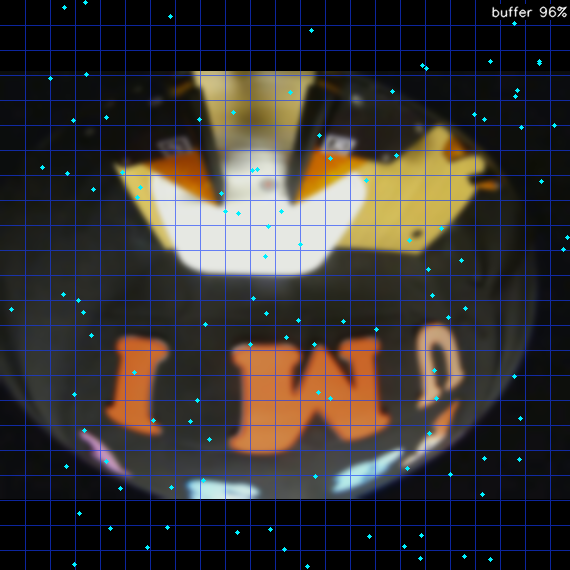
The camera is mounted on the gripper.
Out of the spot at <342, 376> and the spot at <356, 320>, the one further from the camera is the spot at <356, 320>.
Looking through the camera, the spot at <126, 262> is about 46 centimeters away.
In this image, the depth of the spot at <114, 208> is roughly 43 centimeters.
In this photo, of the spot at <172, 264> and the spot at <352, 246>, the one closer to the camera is the spot at <172, 264>.
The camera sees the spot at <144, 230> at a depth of 55 centimeters.
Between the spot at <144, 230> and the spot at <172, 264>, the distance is 26 centimeters.
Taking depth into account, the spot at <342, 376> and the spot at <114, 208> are 91 centimeters apart.
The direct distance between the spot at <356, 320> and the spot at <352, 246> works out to 35 centimeters.
